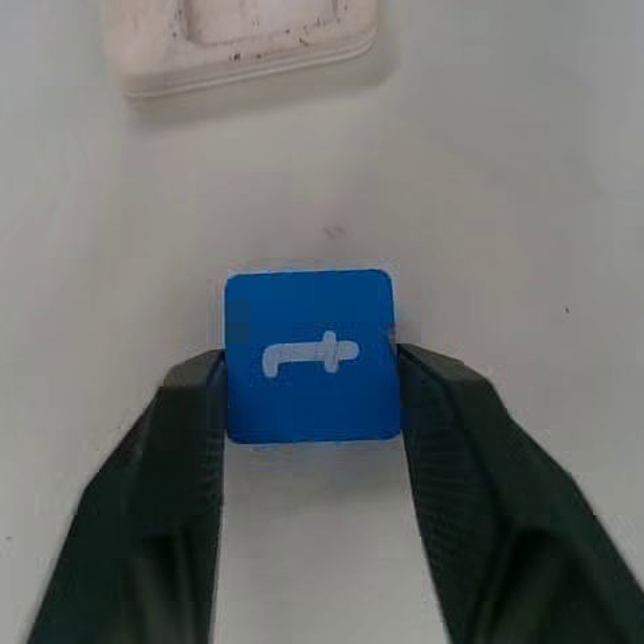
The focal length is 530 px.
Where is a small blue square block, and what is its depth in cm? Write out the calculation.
Pixel: (309, 336)
Opposite edges: (309, 273), (314, 440)
Size in the image = sqrt((314 - 309)^2 + (440 - 273)^2) = 167 px
Physical size ≈ 3.1 cm
Depth = focal length * physical size / size in the image = 530 * 3.1 / 167 = 9.8 cm
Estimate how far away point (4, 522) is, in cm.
11.5
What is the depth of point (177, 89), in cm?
13.2
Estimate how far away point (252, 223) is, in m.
0.128
